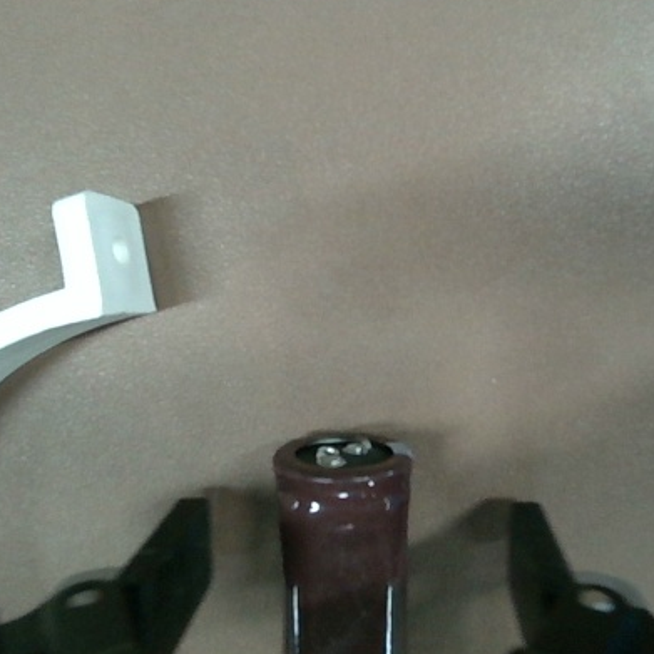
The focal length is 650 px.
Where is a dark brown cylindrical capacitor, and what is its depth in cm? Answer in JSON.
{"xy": [343, 487], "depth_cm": 13.0}
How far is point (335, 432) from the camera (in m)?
0.154
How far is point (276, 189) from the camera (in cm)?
15.0
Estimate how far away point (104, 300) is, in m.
0.127
